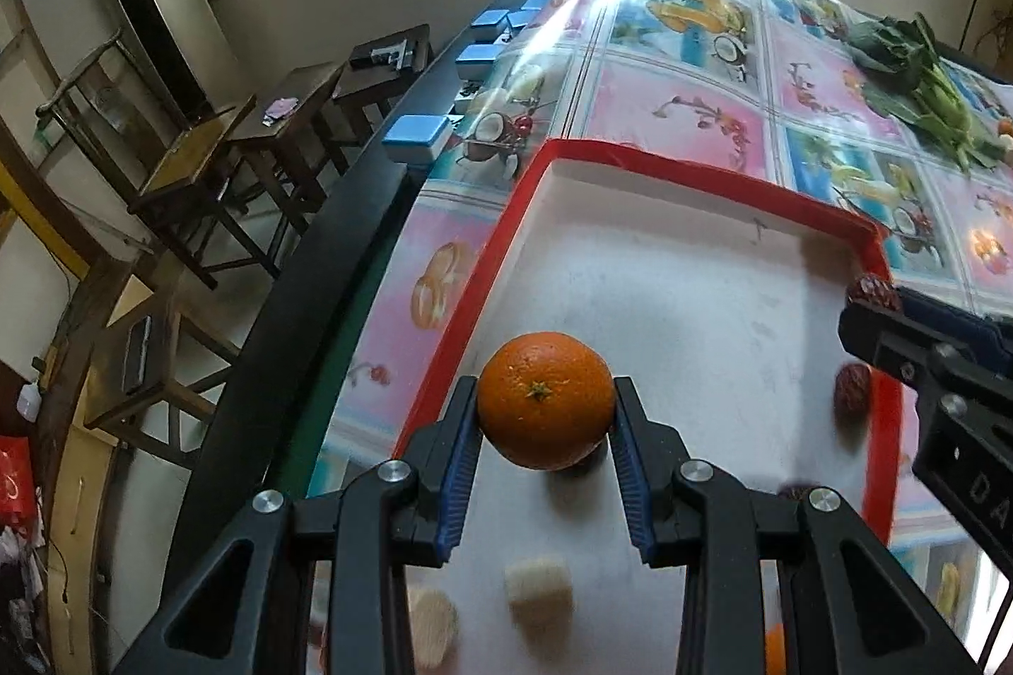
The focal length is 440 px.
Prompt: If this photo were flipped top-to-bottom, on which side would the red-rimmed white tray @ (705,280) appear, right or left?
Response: right

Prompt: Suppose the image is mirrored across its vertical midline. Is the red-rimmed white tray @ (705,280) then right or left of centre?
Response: left

